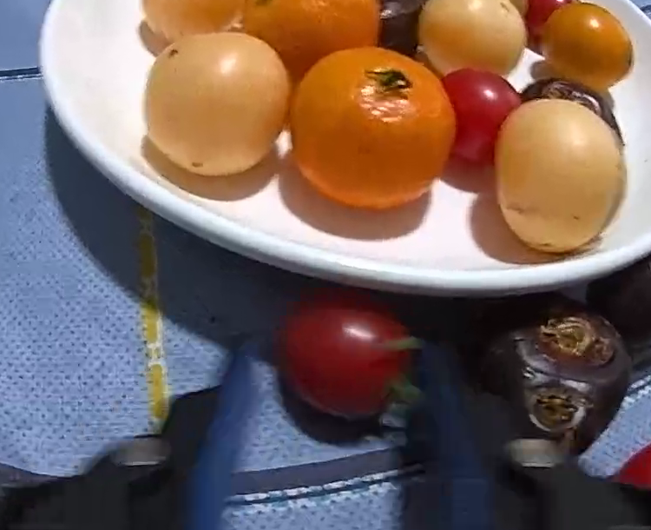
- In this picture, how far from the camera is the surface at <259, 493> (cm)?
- 11.4 cm
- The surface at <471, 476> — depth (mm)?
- 78 mm
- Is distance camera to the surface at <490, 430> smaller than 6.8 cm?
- no
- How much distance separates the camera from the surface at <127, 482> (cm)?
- 7.2 cm
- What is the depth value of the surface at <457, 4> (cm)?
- 16.6 cm
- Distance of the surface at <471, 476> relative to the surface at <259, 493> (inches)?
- 2.2 in
